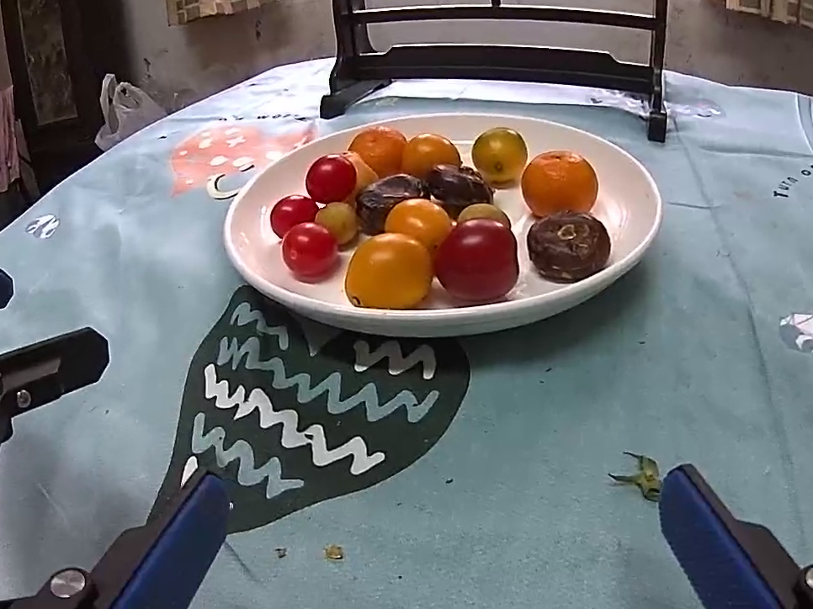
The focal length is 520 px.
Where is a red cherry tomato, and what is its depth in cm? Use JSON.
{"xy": [307, 247], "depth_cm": 25.8}
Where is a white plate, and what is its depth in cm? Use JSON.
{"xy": [629, 206], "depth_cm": 29.2}
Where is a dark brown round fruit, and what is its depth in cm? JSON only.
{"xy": [569, 244], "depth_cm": 24.8}
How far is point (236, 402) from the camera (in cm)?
21.7
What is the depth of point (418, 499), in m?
0.179
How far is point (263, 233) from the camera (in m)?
0.298
